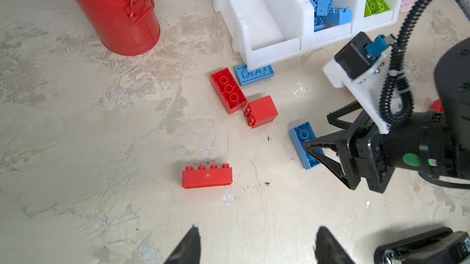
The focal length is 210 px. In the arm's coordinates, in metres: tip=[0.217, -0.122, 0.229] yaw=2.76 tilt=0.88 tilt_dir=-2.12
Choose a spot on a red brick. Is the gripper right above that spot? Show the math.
Red brick: pixel (207, 176)
Where the gripper would land: (224, 220)
Gap right in the image ≈ -0.026 m
Gap up in the image ≈ 0.050 m
Image right, in the arm's axes = (cos(yaw), sin(yaw)) = (cos(2.76), sin(2.76)) = (-0.928, 0.372)
Image up, in the arm's axes = (-sin(yaw), cos(yaw)) = (-0.372, -0.928)
Move = gap right × image right + gap up × image up = -0.026 × (-0.928, 0.372) + 0.050 × (-0.372, -0.928) = (0.006, -0.056) m
Target = tip + move = (0.217, -0.122) + (0.006, -0.056) = (0.223, -0.178) m
Distance to move = √(0.006² + (-0.056)²) = 0.056 m
Lined up (within 0.02 m)? 0.056 ≥ 0.02, so no
